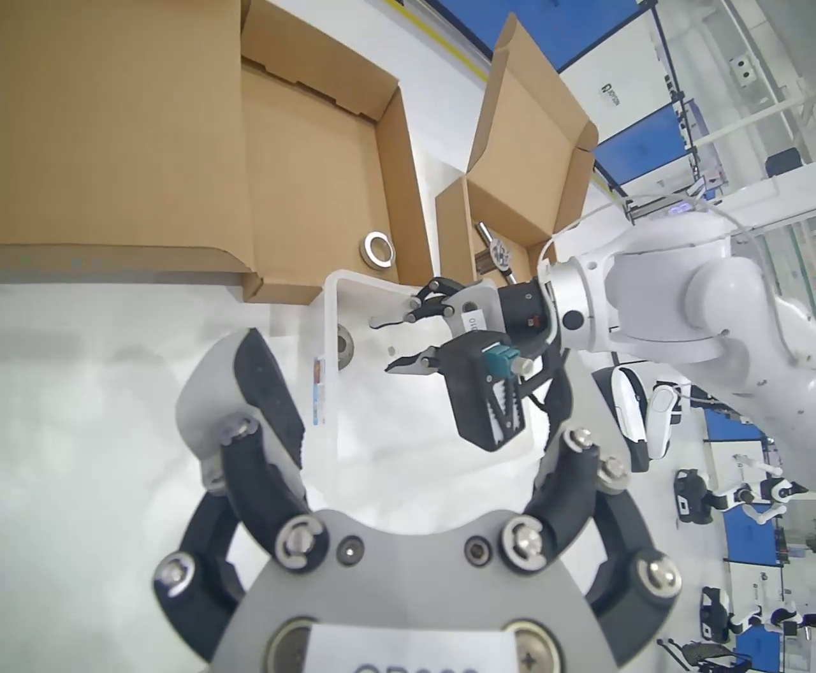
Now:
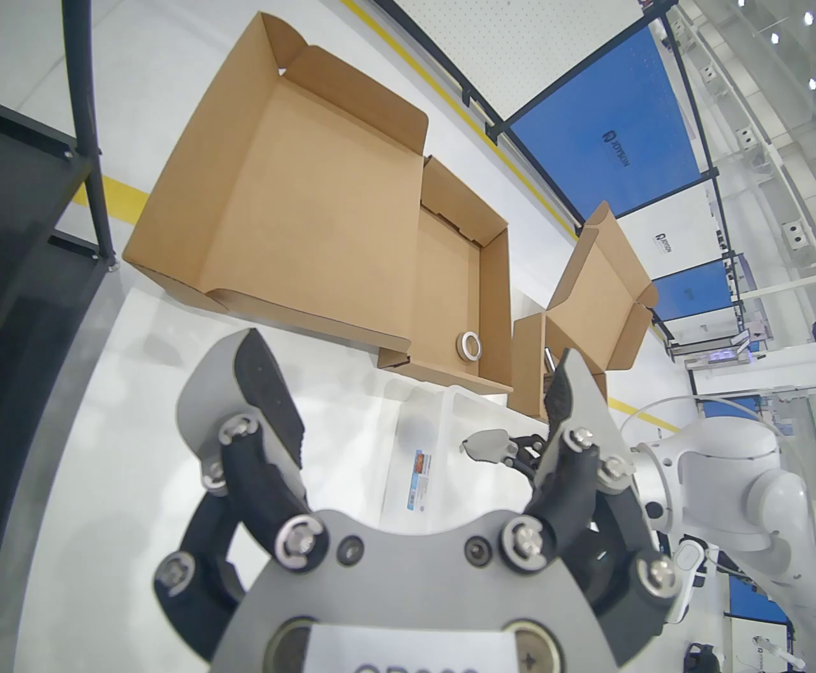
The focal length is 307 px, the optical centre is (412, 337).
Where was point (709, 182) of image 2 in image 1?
[650, 19]
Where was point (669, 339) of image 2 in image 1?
[628, 203]
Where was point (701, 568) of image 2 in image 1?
[676, 407]
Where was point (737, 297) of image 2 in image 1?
[690, 145]
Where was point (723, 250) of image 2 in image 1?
[672, 94]
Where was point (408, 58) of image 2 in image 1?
out of view
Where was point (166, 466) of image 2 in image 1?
out of view
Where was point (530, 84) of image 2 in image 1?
out of view
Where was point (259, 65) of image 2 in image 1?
out of view
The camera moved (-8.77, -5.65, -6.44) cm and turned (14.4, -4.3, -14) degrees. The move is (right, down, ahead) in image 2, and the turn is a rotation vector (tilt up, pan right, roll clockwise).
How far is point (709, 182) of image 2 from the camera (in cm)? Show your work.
In image 1: (650, 19)
Lens distortion: too large to triangulate
Depth ≈ 227.2 cm
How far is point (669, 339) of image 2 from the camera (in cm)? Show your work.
In image 1: (628, 203)
Lens distortion: too large to triangulate
Depth ≈ 427.7 cm
